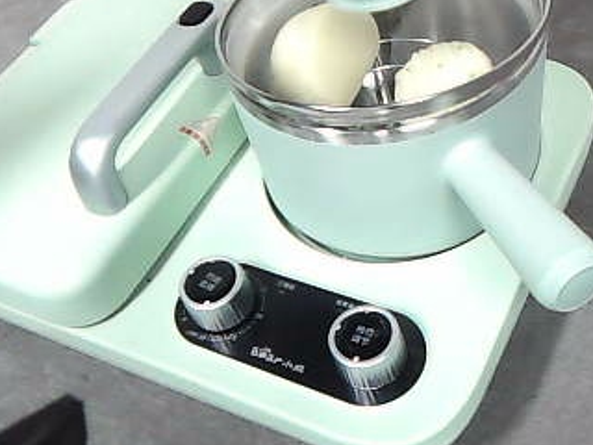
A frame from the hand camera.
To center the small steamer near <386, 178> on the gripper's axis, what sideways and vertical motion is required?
1.0 cm to the right, then 4.4 cm down.
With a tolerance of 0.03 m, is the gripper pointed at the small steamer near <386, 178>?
No.
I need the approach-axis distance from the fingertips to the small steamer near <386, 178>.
About 24.6 cm.
